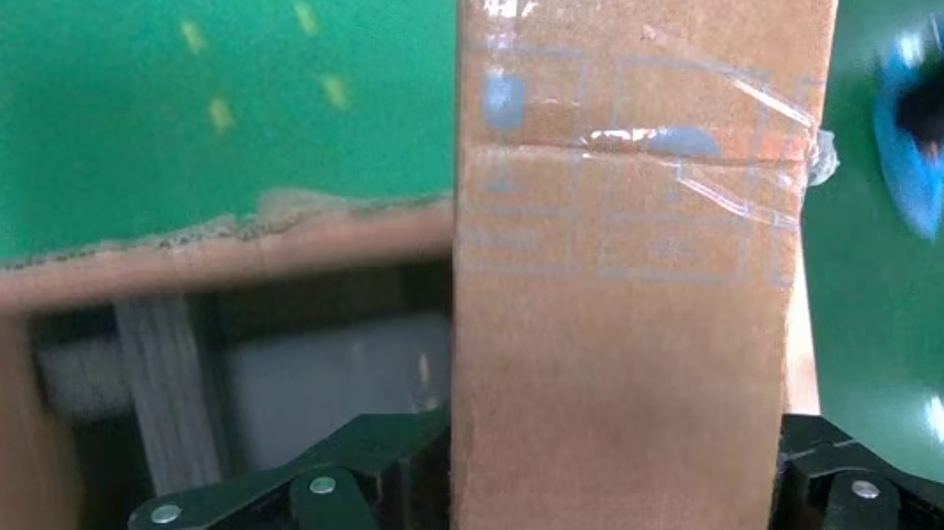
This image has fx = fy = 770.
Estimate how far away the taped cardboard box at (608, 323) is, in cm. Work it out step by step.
Actual size ≈ 5.1 cm
Opposite edges: (454, 321), (786, 327)
Size in the image = √((786 − 454)² + (327 − 321)²) = 332 px
Distance from the camera = focal length × actual size ÷ size in the image = 770 × 5.1 ÷ 332 = 11.8 cm
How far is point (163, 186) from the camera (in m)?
0.500
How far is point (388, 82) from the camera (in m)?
0.534
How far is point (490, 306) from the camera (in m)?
0.114
